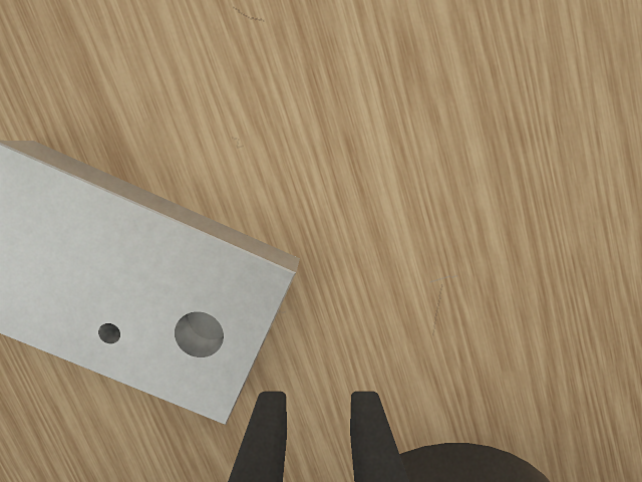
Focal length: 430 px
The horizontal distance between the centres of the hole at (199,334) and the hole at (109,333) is 3 centimeters.
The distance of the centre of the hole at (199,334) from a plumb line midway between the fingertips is 4 centimeters.
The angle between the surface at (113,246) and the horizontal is 0°.
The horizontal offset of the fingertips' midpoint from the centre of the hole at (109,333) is 7 centimeters.
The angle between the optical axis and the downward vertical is 13°.
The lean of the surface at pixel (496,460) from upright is 0°.
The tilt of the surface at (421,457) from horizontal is 90°.
